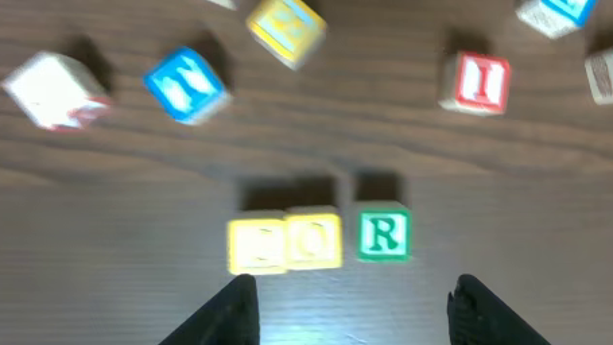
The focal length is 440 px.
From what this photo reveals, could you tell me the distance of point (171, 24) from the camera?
26.8cm

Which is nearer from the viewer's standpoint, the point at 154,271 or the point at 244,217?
the point at 244,217

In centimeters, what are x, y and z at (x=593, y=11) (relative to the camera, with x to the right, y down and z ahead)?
(19.1, -10.7, 26.6)

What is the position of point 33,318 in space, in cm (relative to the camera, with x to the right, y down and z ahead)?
(-16.1, 8.6, 28.1)

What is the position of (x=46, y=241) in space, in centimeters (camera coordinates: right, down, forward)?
(-15.3, 4.1, 27.7)

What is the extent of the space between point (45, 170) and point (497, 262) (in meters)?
0.285

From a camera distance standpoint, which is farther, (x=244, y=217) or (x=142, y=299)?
(x=142, y=299)

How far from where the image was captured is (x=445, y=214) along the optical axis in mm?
276

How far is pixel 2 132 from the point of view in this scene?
10.74 inches

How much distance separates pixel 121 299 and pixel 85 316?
0.023 metres

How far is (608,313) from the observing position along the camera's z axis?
281 millimetres

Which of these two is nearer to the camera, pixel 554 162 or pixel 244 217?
pixel 244 217

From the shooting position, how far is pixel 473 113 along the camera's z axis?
271mm

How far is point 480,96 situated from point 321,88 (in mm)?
95

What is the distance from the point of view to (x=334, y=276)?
279 mm

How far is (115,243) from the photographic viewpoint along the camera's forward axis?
278 millimetres

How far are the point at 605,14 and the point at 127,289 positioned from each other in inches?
13.91

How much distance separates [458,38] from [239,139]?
153mm

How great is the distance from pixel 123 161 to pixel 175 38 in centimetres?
8.0

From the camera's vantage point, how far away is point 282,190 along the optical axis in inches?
10.84

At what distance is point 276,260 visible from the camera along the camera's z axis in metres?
0.248
